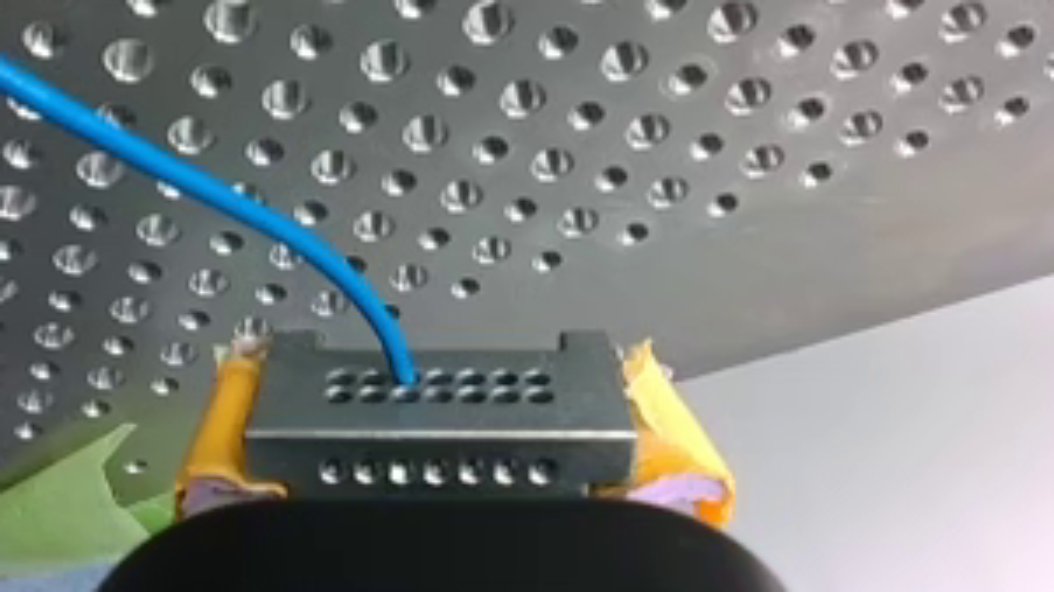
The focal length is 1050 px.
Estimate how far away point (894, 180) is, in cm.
23.2
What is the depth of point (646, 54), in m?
0.198
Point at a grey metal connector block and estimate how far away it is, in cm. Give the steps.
Location: (442, 439)
Endpoints: (253, 415), (628, 415)
Span in the image = 628 − 253 = 375 px
Real span ≈ 4.0 cm
Depth = focal length × real span / span in the image = 1050 × 4.0 / 375 = 11.2 cm
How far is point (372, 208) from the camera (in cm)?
22.1
